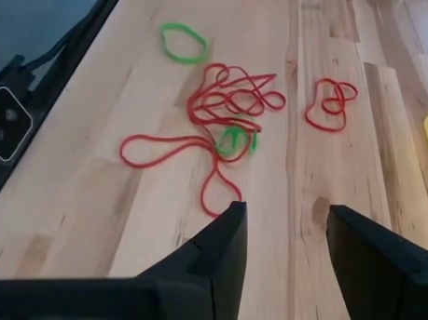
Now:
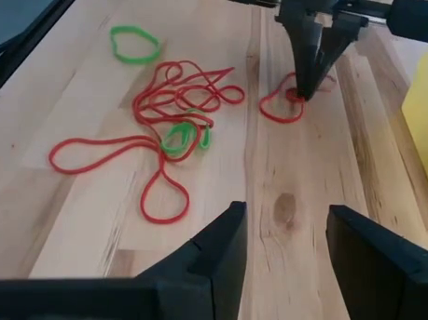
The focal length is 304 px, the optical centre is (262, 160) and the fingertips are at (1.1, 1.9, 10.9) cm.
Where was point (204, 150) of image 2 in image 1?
[251, 153]
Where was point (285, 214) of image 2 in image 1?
[321, 216]
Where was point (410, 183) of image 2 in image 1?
[427, 194]
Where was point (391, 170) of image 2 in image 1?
[411, 181]
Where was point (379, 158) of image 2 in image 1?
[402, 169]
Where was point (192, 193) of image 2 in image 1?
[243, 192]
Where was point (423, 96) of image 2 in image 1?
out of view
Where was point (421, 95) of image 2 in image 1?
out of view
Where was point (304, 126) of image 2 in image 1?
[338, 134]
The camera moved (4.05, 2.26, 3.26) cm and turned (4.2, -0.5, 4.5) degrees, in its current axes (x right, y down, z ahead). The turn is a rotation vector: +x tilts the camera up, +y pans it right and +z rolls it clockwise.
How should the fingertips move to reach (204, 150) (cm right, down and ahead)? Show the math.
Same point in image 1: (251, 153)
Lens distortion: small
Without the rotation = (251, 153) rotated by (-4.2, 0.5, -4.5) degrees = (254, 176)
Parallax in x = 254 - 204 = 50 px
Pixels from centre = 254 - 262 = -8 px
Depth = (focal length * move right - pixels from centre * move ahead) / parallax = (304 * 4.05 - (-8) * 3.26) / 50 = (1231.2 - (-26.08)) / 50 = 1257.28 / 50 = 25.1 cm
Right of the camera = (x - centre x) * depth / focal length = (204 - 262) * 25.1 / 304 = -4.8 cm
Down from the camera = (y - centre y) * depth / focal length = (150 - 160) * 25.1 / 304 = -0.8 cm
From the fingertips = (right, down, depth) - fingertips = (-4.8, -0.8, 25.1) - (1.1, 1.9, 10.9) = (-5.9, -2.7, 14.2) cm
Is that point where the fingertips would close? no
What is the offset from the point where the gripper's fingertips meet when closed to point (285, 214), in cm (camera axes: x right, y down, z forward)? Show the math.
Same point in image 1: (321, 216)
Lens distortion: small
Without the rotation = (321, 216) rotated by (-4.2, 0.5, -4.5) degrees = (330, 234)
Parallax in x = 330 - 285 = 45 px
Pixels from centre = 330 - 262 = 68 px
Depth = (focal length * move right - pixels from centre * move ahead) / parallax = (304 * 4.05 - 68 * 3.26) / 45 = (1231.2 - 221.68) / 45 = 1009.52 / 45 = 22.4 cm
Right of the camera = (x - centre x) * depth / focal length = (285 - 262) * 22.4 / 304 = 1.7 cm
Down from the camera = (y - centre y) * depth / focal length = (214 - 160) * 22.4 / 304 = 4.0 cm
From the fingertips = (right, down, depth) - fingertips = (1.7, 4.0, 22.4) - (1.1, 1.9, 10.9) = (0.6, 2.1, 11.5) cm
Is that point where the fingertips would close? no
